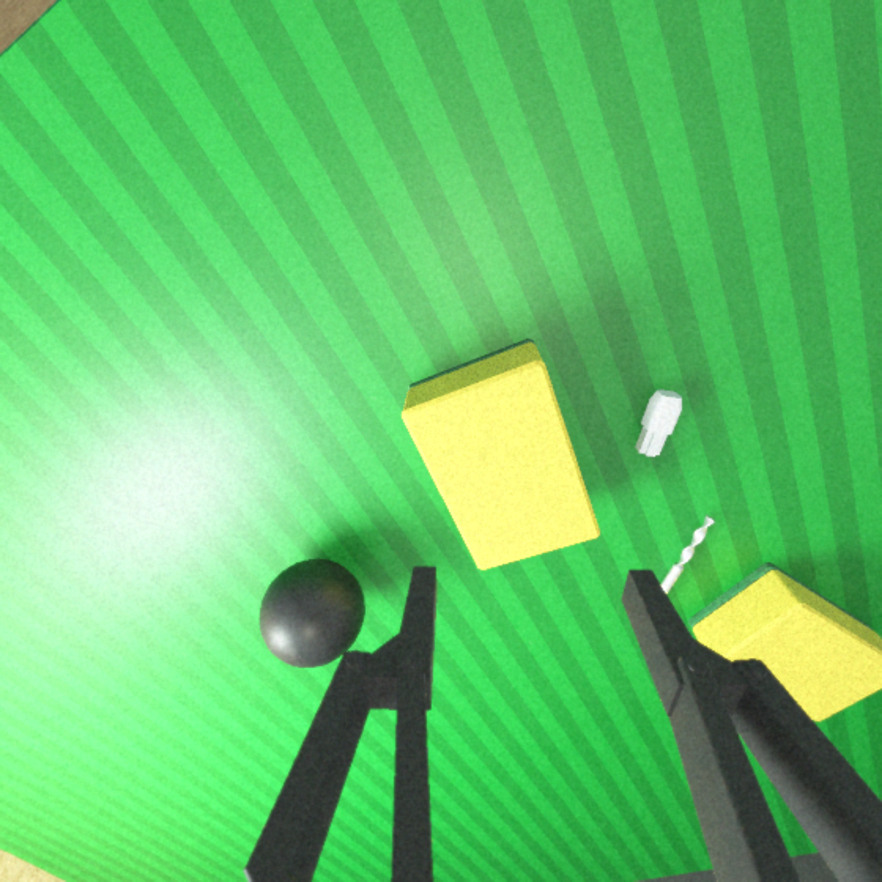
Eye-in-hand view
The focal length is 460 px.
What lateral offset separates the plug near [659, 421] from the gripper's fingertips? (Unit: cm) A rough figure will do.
right: 8 centimetres
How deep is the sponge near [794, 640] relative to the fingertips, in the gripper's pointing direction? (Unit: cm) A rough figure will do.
9 centimetres
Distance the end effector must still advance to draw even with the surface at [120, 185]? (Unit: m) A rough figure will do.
0.13 metres
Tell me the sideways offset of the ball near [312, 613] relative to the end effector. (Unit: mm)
left: 108 millimetres
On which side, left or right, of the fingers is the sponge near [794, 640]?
right
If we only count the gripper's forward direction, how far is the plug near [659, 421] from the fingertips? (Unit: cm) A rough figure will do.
11 centimetres
